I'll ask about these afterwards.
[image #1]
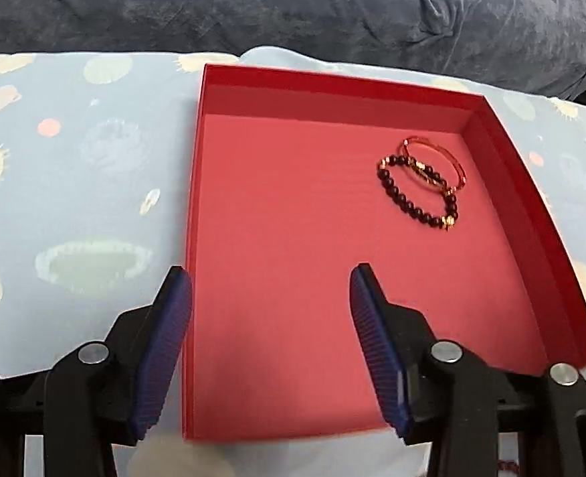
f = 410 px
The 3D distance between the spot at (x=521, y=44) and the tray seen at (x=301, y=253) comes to 90 cm.
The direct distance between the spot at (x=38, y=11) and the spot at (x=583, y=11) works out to 137 cm.
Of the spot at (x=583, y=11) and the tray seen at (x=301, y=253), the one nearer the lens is the tray seen at (x=301, y=253).
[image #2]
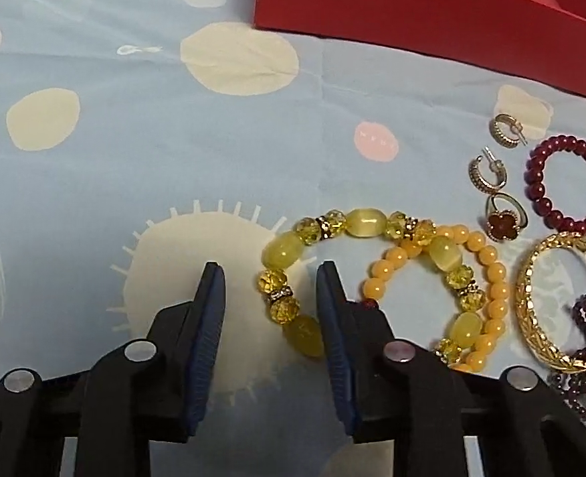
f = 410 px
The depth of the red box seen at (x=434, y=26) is 17 cm.
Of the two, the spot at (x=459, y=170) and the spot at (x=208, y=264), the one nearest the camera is the spot at (x=208, y=264).
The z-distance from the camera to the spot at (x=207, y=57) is 17 cm.
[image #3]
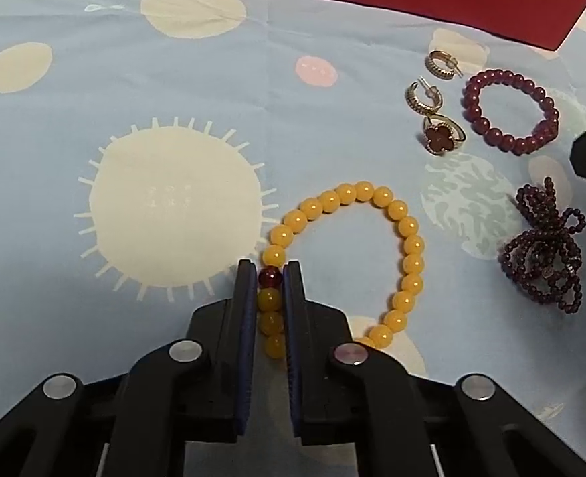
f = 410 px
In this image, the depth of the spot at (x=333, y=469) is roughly 11 cm.
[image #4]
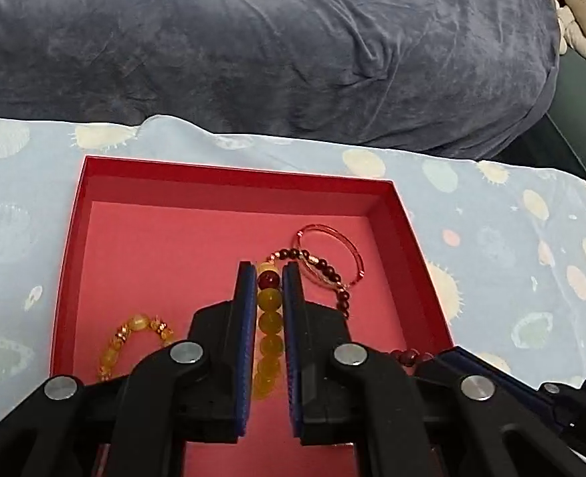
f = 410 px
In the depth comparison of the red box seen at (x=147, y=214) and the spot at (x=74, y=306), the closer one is the spot at (x=74, y=306).
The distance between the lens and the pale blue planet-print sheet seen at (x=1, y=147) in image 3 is 13 cm.
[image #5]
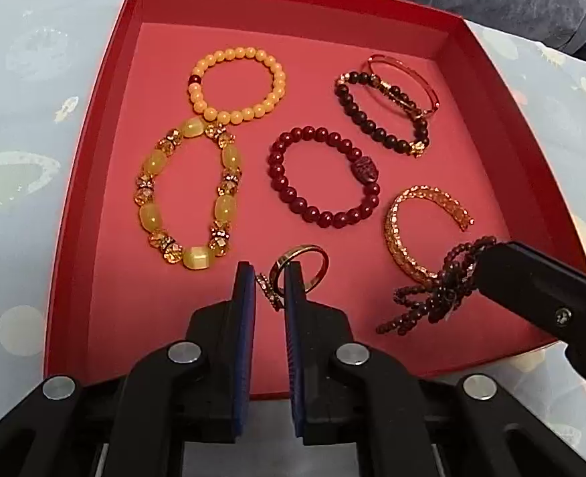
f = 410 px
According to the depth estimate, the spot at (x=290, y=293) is 11 cm from the camera.
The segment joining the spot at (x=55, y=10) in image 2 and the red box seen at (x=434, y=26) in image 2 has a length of 20 cm.
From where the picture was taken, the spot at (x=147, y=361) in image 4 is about 8 cm away.
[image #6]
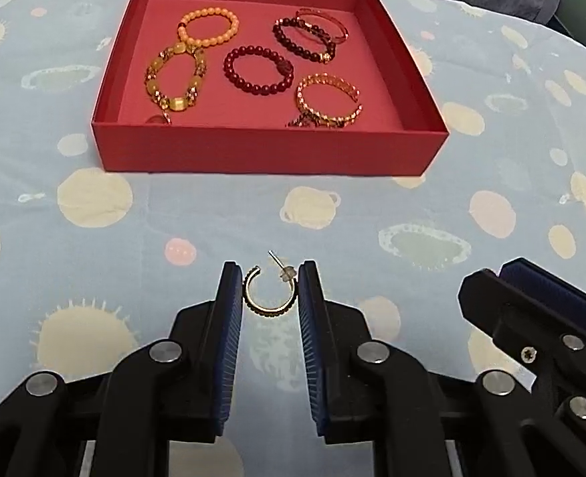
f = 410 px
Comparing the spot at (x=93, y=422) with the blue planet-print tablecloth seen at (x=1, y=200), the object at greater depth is the blue planet-print tablecloth seen at (x=1, y=200).
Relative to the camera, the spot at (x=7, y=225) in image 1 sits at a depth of 22 cm.
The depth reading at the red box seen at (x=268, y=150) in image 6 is 26 cm.
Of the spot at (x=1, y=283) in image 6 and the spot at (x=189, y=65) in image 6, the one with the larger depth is the spot at (x=189, y=65) in image 6.
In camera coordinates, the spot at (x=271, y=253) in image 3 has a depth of 13 cm.
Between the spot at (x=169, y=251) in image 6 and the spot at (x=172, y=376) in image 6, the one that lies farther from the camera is the spot at (x=169, y=251) in image 6.
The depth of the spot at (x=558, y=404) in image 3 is 13 cm.
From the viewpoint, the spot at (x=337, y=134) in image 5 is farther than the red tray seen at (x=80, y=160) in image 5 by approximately 9 cm.
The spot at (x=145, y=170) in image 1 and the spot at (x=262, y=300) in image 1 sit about 12 cm from each other.
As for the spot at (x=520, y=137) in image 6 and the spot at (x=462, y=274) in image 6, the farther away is the spot at (x=520, y=137) in image 6.
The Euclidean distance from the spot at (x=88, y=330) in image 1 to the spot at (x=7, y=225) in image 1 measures 10 cm.
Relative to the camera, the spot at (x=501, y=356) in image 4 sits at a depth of 32 cm.
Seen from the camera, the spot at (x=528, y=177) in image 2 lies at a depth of 17 cm.
